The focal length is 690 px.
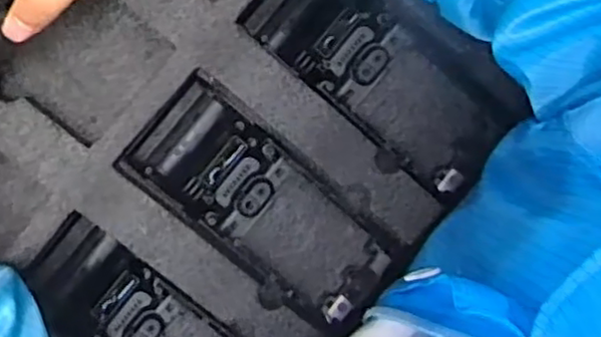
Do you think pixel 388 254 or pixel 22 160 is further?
pixel 388 254

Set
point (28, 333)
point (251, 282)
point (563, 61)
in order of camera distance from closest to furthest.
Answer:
point (563, 61) → point (28, 333) → point (251, 282)

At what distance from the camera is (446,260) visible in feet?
1.241

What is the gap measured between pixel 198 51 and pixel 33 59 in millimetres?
104

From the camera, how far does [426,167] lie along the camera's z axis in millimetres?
480

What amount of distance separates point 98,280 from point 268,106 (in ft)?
0.612

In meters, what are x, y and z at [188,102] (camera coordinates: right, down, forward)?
(-0.078, -0.046, 0.485)

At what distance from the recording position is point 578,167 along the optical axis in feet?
1.047

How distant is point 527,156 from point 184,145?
0.757ft

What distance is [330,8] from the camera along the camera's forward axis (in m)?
0.489

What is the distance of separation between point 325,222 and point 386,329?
3.83 inches

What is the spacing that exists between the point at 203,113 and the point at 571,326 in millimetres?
309

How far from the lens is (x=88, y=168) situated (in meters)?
0.419

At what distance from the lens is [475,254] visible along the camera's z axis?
0.354m

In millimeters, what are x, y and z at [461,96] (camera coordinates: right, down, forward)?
(111, -50, 479)

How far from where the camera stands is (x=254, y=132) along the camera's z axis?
0.468 m

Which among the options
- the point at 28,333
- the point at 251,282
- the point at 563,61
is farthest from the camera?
the point at 251,282

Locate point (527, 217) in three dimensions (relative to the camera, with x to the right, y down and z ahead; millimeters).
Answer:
(111, 24, 340)

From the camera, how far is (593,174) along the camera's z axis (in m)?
0.311

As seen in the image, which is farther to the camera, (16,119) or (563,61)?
(16,119)

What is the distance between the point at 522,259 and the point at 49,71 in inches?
11.80

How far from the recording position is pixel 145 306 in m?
0.459
